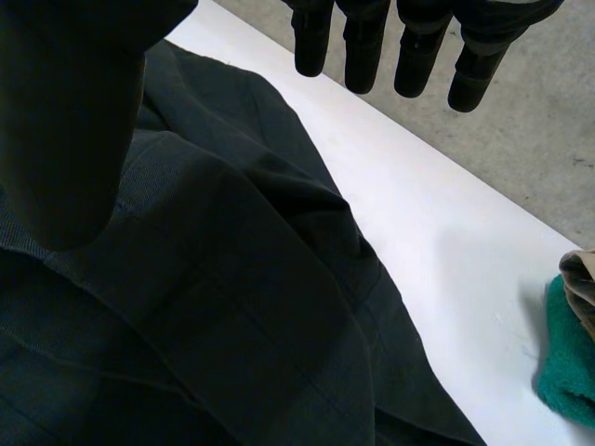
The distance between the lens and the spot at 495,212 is 553 mm.
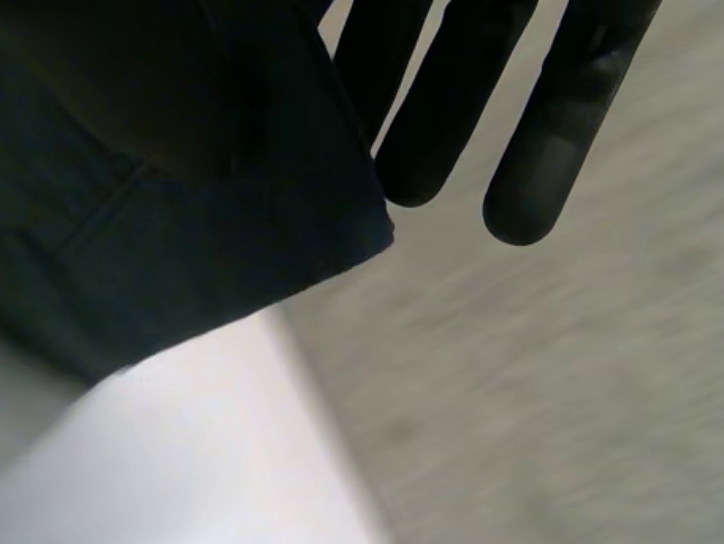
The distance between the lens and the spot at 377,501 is 640 mm.
